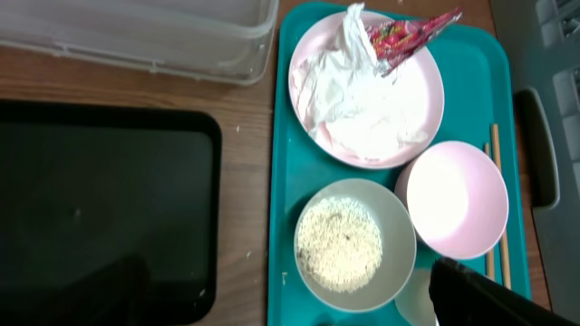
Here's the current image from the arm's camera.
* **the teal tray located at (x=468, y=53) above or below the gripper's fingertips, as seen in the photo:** above
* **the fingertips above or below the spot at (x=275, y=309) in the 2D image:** above
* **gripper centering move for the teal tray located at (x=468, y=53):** 235 millimeters right, 33 millimeters up
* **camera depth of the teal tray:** 388 millimeters
